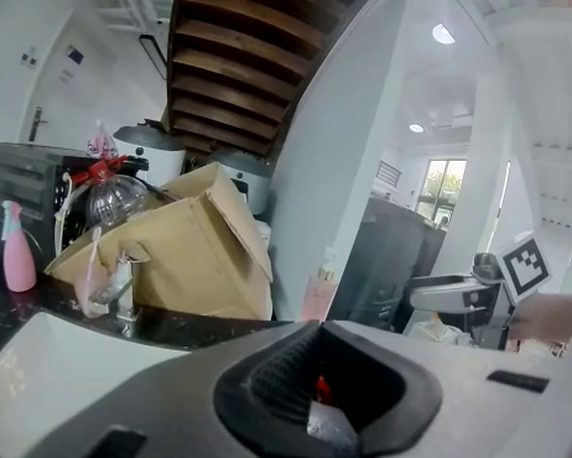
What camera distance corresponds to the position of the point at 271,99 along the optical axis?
174.5 cm

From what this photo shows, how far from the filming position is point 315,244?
919 millimetres

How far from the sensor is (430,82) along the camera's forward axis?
126.8 centimetres

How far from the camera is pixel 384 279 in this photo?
938 mm

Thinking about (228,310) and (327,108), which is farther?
(327,108)

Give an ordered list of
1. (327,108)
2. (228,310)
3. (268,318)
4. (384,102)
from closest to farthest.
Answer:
(228,310) < (268,318) < (384,102) < (327,108)

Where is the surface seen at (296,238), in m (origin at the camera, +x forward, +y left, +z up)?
(1.189, -0.066, -0.059)

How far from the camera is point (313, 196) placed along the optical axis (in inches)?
42.49

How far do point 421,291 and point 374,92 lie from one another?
914mm

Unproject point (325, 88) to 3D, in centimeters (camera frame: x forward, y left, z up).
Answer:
(145.1, -31.1, 129.9)

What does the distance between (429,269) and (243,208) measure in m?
1.360

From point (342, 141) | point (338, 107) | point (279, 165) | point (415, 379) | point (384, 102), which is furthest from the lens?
point (279, 165)

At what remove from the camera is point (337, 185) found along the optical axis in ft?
2.742

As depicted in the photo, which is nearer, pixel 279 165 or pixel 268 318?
pixel 268 318

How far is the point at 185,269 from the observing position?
39.9 centimetres

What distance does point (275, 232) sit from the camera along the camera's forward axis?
68.65 inches

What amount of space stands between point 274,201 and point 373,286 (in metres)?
1.513

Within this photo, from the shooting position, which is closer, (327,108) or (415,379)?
(415,379)

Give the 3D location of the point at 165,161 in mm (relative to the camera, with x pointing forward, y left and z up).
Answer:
(1149, 822, 446)

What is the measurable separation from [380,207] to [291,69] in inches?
57.00

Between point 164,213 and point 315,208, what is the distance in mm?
785

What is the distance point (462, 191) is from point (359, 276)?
943mm

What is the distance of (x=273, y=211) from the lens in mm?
2099
